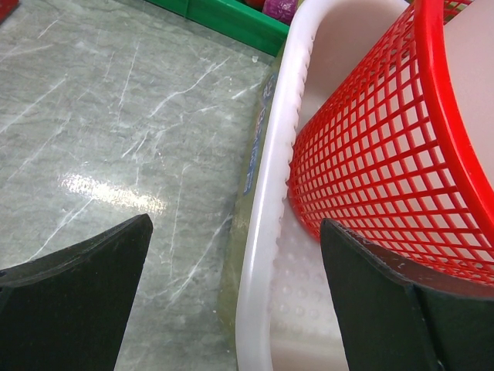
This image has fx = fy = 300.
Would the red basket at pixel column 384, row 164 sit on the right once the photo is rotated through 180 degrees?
No
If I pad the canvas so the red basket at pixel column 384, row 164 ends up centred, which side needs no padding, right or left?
Left
